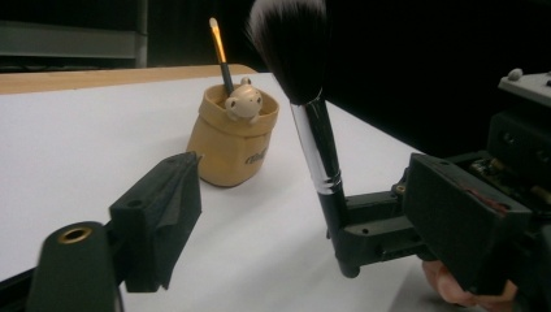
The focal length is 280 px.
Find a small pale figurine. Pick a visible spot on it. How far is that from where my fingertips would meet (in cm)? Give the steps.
Where the fingertips would meet: pixel (299, 175), depth ≈ 11.4 cm
Small pale figurine: pixel (243, 102), depth ≈ 22.3 cm
Ahead = object depth − fingertip depth = 22.3 − 11.4 = 10.9 cm
Right of the fingertips ≈ -3.5 cm
Down from the fingertips ≈ -5.1 cm
Distance = √(ahead² + right² + down²) = √(10.9² + (-3.5)² + (-5.1)²) = 12.5 cm
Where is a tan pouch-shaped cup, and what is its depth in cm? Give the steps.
Position in the image: (228, 141)
Edges: (195, 124), (267, 147)
Apparent size = √((267 − 195)² + (147 − 124)²) = 76 px
Physical size ≈ 7.2 cm
Depth = focal length × physical size ÷ apparent size = 280 × 7.2 ÷ 76 = 26.5 cm
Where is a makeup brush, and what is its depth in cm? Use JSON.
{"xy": [287, 30], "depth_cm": 8.2}
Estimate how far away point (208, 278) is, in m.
0.198
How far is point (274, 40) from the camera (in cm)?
8.3
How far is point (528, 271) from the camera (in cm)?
6.4
